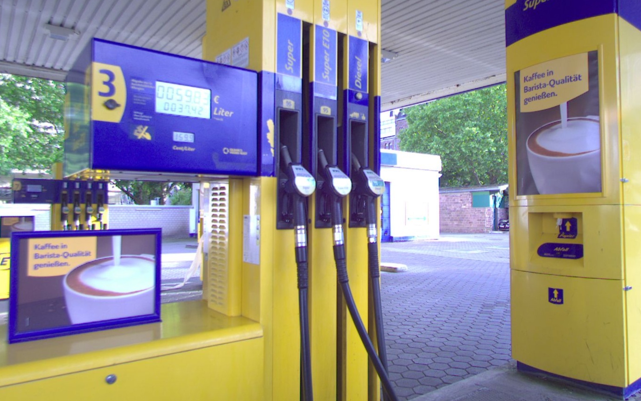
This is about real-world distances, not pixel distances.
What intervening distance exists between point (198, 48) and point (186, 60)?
81 mm

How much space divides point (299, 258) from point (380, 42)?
13.5m

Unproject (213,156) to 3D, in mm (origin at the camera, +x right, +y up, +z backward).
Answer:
(-301, 119, -1330)

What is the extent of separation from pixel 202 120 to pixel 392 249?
17.9 m

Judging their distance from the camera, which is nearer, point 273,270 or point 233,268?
point 233,268

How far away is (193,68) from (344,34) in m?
0.55

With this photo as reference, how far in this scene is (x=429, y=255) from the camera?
52.3 feet

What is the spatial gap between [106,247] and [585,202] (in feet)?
23.1

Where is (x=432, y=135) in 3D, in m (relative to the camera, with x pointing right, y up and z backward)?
(9.54, 5.32, -38.77)

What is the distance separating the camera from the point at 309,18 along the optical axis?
1458 mm

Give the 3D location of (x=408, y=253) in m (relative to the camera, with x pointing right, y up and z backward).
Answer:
(3.26, -1.87, -17.03)

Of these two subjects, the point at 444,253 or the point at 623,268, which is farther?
the point at 444,253

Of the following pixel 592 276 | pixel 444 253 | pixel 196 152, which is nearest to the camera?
pixel 196 152

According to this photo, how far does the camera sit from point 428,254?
1639cm

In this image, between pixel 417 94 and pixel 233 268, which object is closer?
pixel 233 268

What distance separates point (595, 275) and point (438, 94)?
237 inches

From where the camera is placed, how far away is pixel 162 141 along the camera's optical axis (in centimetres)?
125

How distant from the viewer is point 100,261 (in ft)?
26.6

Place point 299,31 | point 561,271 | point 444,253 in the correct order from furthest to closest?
point 444,253 > point 561,271 > point 299,31

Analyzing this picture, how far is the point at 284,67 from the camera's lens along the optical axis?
1704 millimetres

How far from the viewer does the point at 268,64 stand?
4.71ft

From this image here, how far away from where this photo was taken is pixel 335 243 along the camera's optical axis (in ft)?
34.2

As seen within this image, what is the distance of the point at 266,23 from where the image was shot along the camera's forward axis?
1671 millimetres
